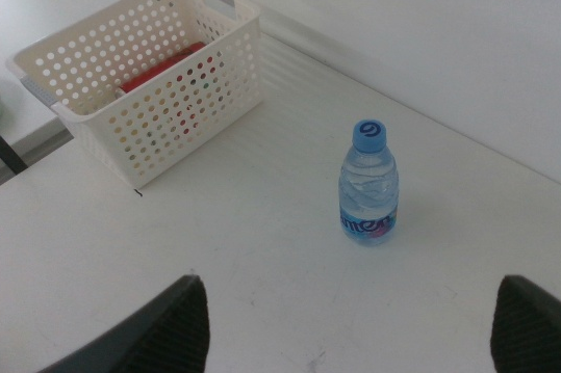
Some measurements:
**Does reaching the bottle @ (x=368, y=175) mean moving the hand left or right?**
Right

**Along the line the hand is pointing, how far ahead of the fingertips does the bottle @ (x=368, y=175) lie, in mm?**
Approximately 332 millimetres

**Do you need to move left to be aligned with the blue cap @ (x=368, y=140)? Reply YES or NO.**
NO

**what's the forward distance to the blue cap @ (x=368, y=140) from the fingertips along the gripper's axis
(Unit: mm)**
Approximately 314 millimetres

